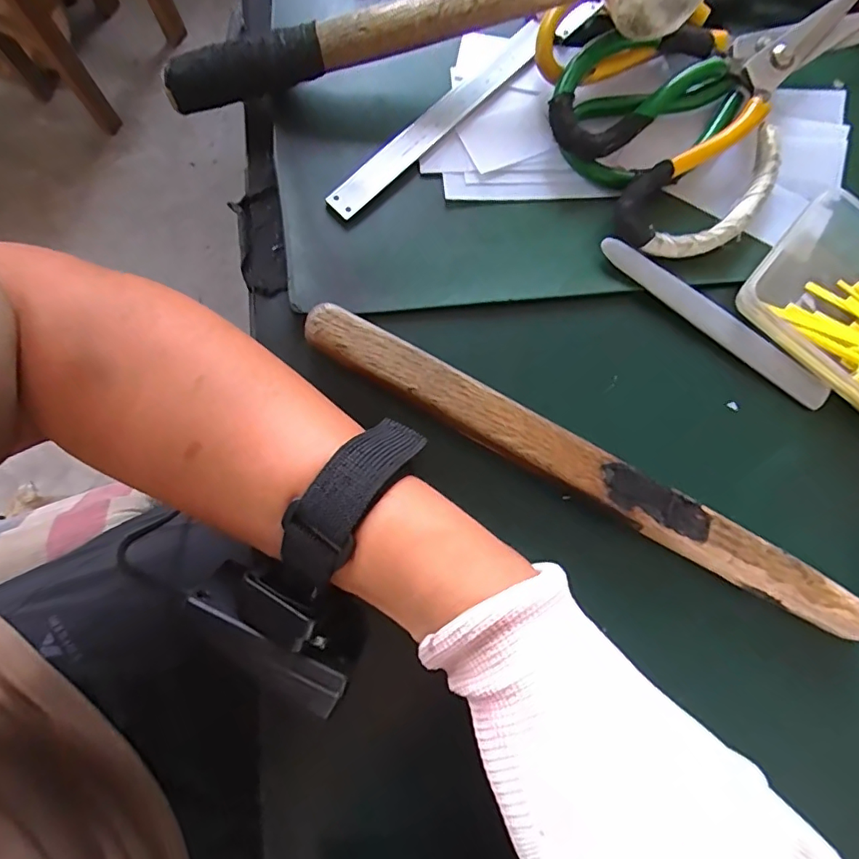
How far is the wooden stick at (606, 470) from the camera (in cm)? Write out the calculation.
Opposite edges: (307, 314), (858, 626)
Real size ≈ 28.7 cm
Size in pixels = √((858 − 307)² + (626 − 314)²) = 633 px
Focal length ≈ 530 px
Distance = focal length × real size ÷ size in pixels = 530 × 28.7 ÷ 633 = 24.0 cm
